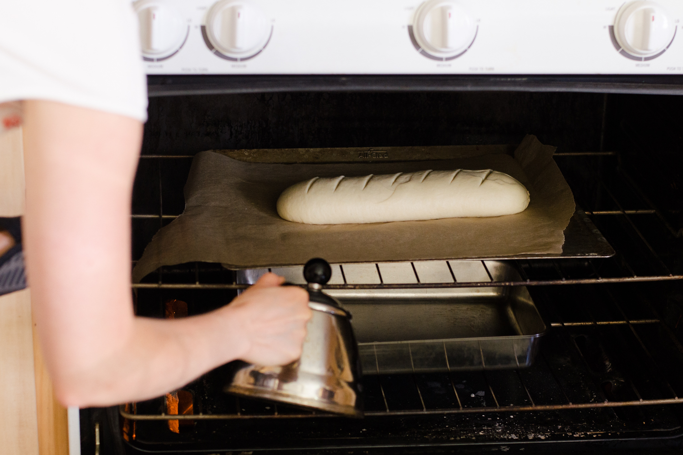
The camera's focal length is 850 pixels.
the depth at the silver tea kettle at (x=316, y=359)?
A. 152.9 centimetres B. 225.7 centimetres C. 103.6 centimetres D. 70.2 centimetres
D
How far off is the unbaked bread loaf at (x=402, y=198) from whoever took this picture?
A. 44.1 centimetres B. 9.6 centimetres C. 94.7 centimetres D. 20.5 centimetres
C
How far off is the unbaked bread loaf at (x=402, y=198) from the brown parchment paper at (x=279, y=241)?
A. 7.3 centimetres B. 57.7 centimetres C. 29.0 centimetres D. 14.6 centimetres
D
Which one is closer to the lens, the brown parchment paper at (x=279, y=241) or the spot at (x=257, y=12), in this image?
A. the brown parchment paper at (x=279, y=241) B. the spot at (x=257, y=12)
B
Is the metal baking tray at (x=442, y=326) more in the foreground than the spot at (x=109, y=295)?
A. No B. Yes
A
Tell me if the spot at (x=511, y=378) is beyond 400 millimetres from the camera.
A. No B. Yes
B
